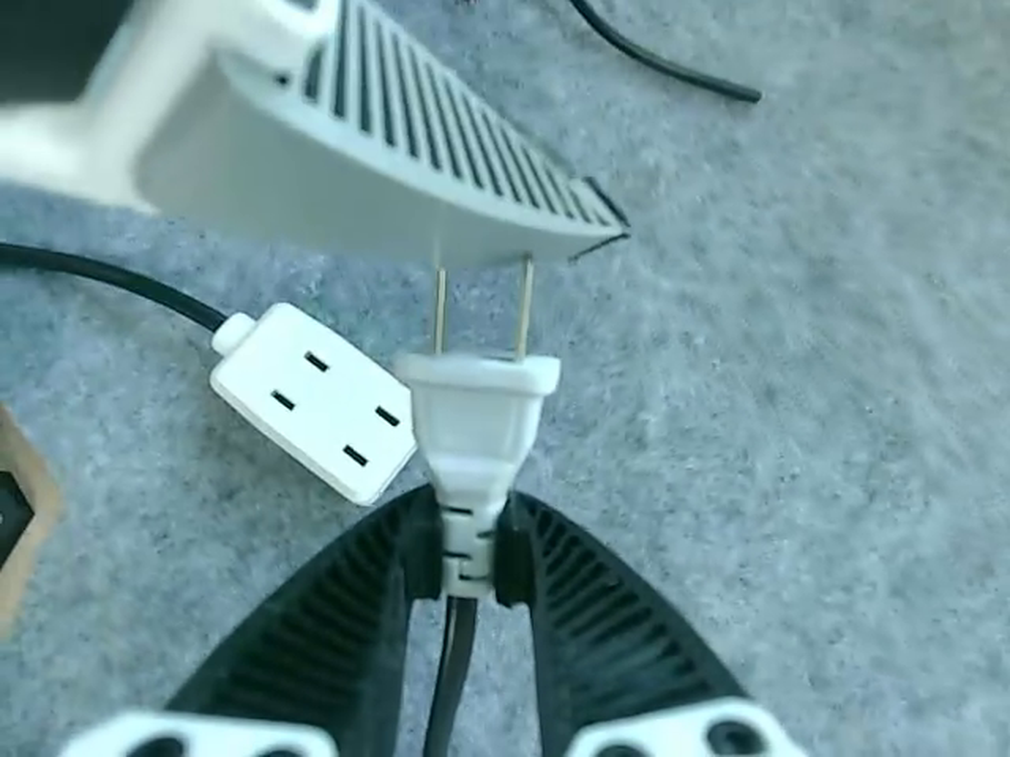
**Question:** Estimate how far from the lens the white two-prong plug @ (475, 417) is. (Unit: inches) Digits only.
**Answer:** 4.4

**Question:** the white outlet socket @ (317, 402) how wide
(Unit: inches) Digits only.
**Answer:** 1.1

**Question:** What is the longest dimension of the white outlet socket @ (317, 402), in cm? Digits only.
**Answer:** 5.8

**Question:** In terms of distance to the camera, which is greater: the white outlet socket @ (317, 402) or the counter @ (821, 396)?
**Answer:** counter

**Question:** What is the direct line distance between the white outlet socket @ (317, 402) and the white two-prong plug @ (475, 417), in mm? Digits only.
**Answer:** 72

